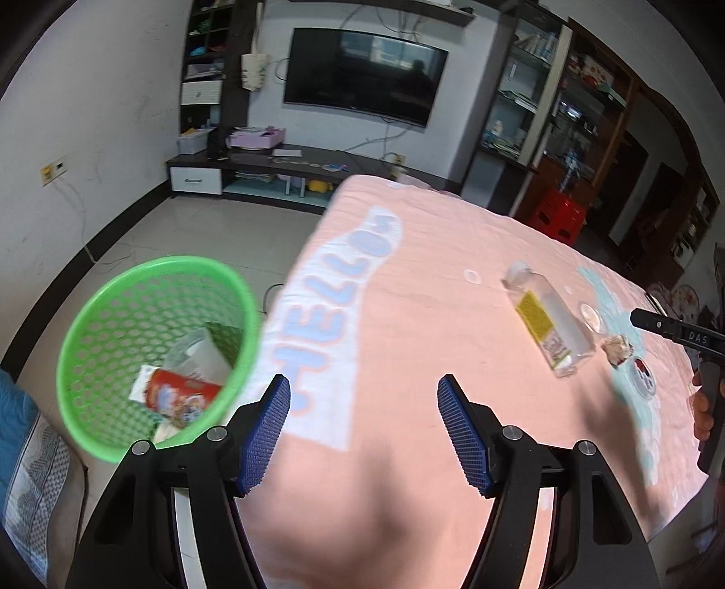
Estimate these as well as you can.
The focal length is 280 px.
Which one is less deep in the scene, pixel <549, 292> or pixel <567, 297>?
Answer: Pixel <549, 292>.
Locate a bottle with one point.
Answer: <548, 320>
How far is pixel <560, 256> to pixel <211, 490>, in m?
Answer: About 0.692 meters.
